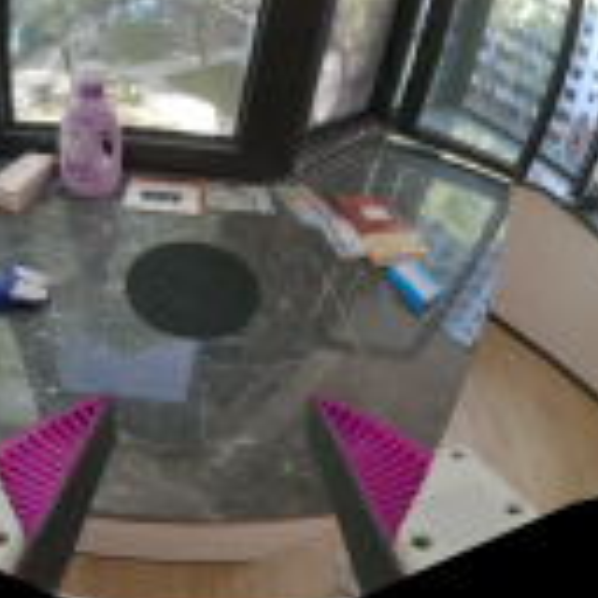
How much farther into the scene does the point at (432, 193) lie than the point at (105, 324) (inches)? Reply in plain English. My estimate is 24.8 inches.
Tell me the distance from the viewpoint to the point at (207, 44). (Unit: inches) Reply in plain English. 28.0 inches, roughly.
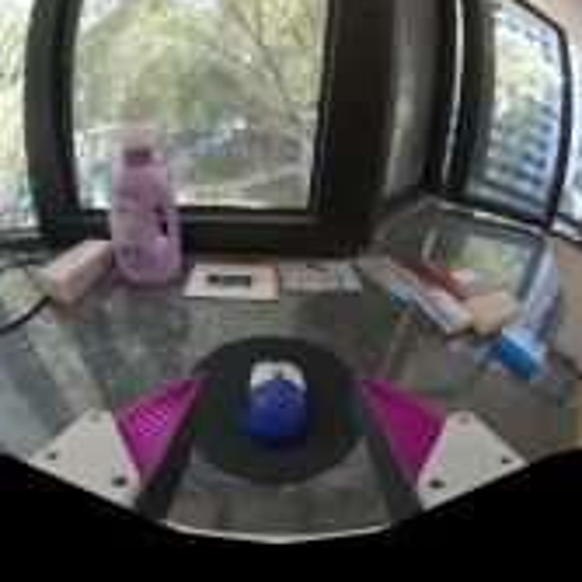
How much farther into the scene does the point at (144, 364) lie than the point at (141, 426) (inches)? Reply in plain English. My estimate is 10.3 inches.
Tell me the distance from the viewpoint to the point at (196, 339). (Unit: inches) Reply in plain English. 16.2 inches, roughly.
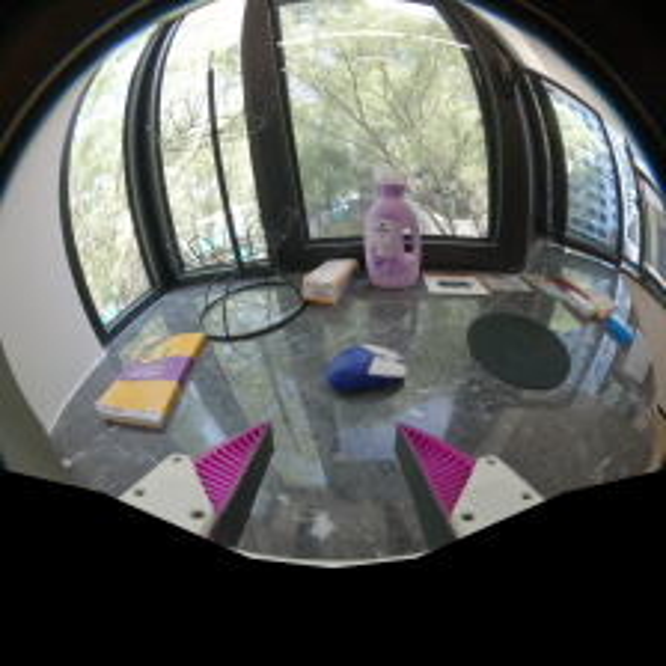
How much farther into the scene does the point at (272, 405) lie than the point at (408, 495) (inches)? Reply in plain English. My estimate is 4.9 inches.
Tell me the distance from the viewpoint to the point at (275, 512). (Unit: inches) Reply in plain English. 8.1 inches, roughly.
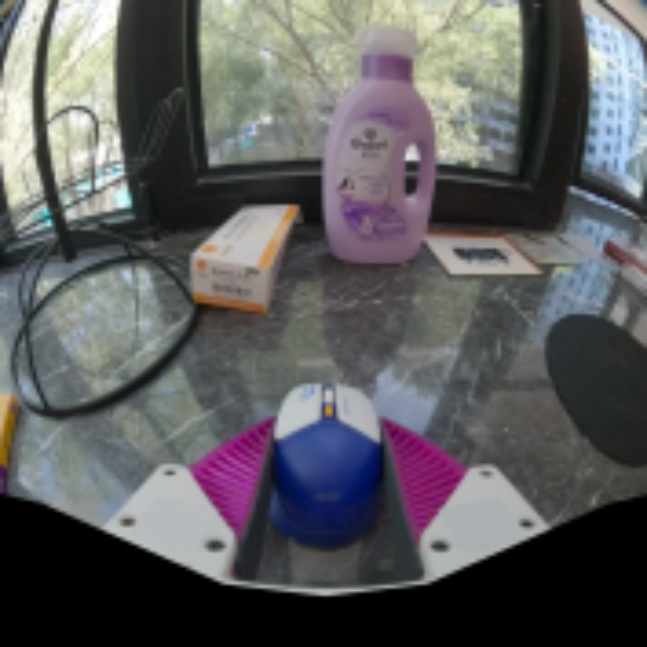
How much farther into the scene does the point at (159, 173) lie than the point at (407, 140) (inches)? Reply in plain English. My estimate is 3.3 inches.
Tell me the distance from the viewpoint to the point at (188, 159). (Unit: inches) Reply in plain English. 13.9 inches, roughly.
